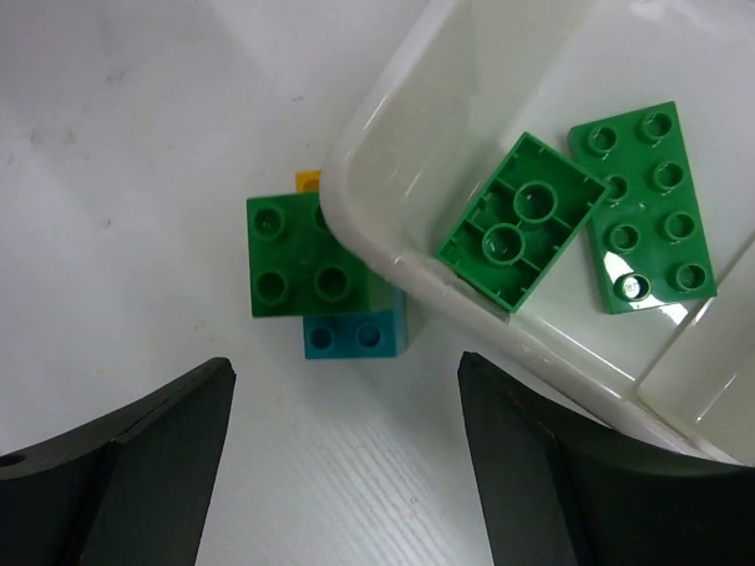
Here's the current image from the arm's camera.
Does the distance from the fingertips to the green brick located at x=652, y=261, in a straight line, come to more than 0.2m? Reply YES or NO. NO
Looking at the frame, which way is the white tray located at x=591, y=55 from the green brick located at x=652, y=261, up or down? up
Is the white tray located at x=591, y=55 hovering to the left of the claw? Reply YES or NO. NO
